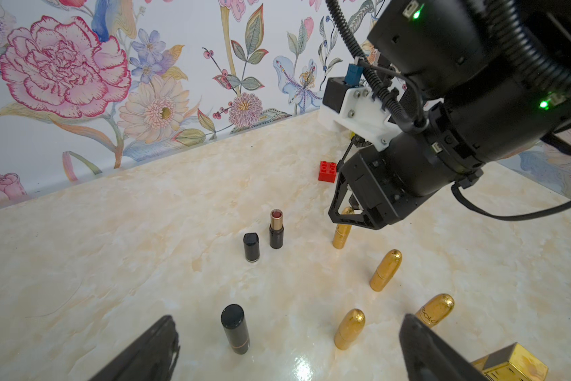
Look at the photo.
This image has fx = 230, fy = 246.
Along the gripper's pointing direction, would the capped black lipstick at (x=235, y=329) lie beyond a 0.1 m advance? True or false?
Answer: false
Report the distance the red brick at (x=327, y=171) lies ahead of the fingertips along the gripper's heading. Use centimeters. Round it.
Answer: 35 cm in the pointing direction.
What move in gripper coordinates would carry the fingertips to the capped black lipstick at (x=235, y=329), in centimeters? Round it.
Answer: Move 5 cm to the left, 9 cm down and 6 cm forward.
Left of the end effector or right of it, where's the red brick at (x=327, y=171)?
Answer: Right, I think.
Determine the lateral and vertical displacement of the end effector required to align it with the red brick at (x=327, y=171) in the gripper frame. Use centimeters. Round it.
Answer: Aligning the claw with the red brick at (x=327, y=171) in the tool frame takes 7 cm to the right and 7 cm down.
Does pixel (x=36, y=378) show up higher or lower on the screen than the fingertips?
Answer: Pixel (x=36, y=378) is lower in the shot.
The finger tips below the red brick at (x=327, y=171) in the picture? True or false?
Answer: True.
